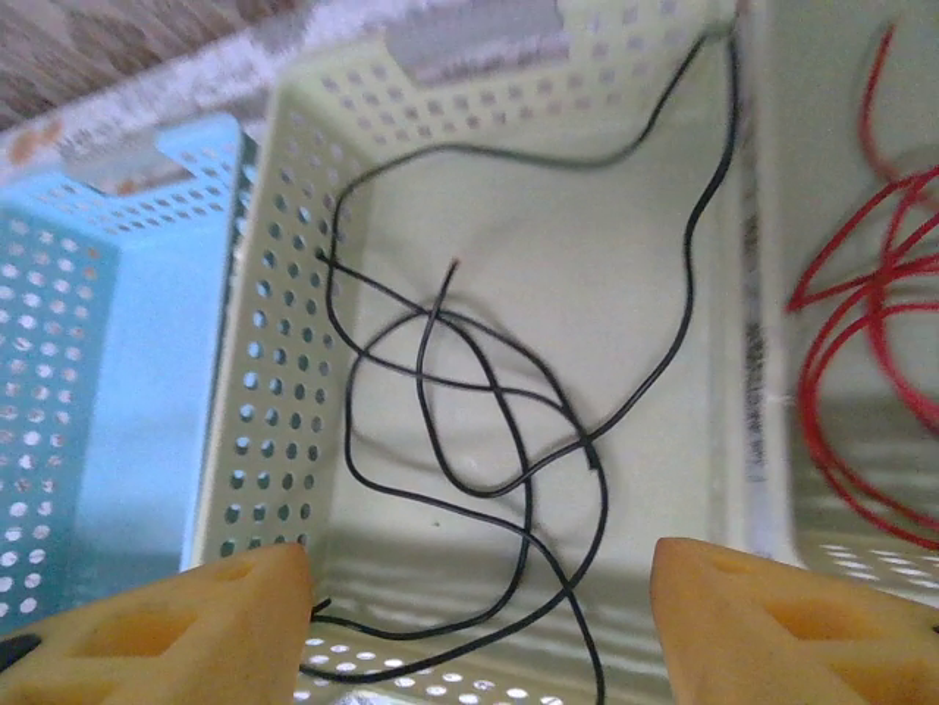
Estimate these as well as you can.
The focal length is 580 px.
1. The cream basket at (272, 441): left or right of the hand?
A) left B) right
A)
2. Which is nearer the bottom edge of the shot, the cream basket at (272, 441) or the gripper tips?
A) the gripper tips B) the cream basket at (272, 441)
A)
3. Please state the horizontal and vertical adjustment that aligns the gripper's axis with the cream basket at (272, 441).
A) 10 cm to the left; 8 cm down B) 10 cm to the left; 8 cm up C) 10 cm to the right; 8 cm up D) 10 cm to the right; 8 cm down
A)
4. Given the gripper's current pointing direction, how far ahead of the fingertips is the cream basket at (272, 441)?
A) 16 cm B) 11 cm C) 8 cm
A)
